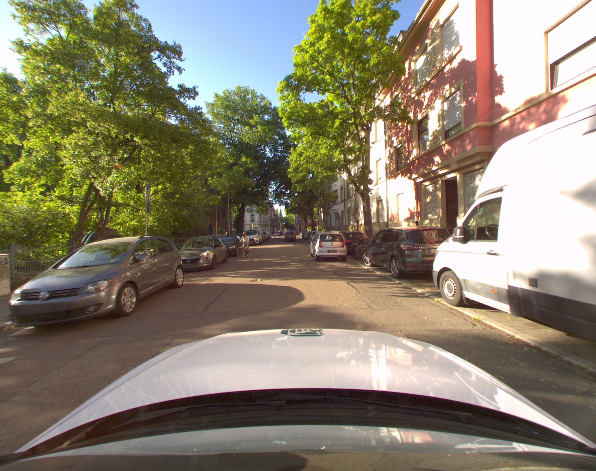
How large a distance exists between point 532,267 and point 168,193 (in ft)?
68.1

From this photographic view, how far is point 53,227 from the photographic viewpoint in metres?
10.5

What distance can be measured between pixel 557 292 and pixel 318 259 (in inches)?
413

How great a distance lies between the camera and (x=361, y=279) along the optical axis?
27.1 ft

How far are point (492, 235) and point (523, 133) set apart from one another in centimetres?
158

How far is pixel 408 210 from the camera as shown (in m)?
15.5

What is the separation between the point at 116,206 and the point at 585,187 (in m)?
13.7

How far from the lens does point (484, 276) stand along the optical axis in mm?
4435

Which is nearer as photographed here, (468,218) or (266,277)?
(468,218)

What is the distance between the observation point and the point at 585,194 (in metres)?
2.78

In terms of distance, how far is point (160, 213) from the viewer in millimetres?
15851

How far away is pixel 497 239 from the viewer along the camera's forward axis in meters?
4.10

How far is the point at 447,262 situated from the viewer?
539 centimetres

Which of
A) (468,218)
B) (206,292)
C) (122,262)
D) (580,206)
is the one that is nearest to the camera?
(580,206)

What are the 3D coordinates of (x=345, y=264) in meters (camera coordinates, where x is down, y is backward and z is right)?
(1.30, -12.18, 2.21)

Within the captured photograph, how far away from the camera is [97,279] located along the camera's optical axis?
4.67 metres

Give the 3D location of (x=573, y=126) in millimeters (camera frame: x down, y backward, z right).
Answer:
(-1195, -2857, 3052)

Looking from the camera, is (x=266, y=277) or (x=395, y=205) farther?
(x=395, y=205)

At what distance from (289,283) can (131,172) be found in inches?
245

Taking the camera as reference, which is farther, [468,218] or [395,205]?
[395,205]

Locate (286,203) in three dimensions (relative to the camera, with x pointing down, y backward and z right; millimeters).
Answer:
(-6922, -57204, -2648)

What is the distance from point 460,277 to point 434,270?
97 cm

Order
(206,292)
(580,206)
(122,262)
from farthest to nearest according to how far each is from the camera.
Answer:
(206,292)
(122,262)
(580,206)
